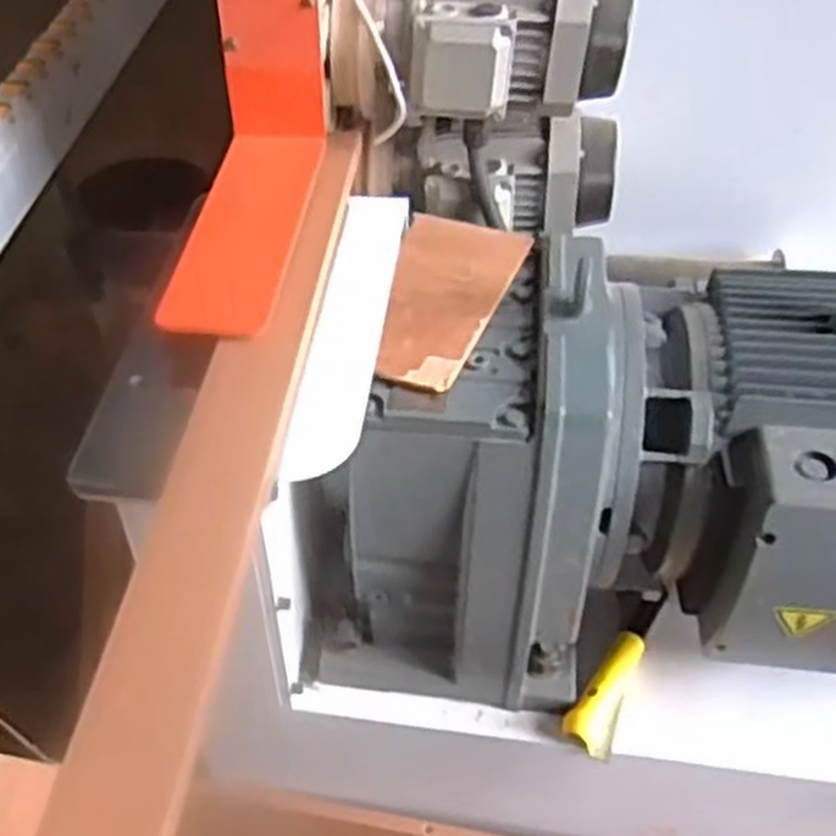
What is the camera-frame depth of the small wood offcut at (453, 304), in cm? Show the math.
Edge pixels: (471, 224), (431, 395)
Actual size across the line of sight ≈ 13.3 cm
Size in the image = sqrt((471 - 431)^2 + (395 - 224)^2) = 176 px
Focal length ≈ 960 px
Depth = focal length * actual size / size in the image = 960 * 13.3 / 176 = 72.5 cm
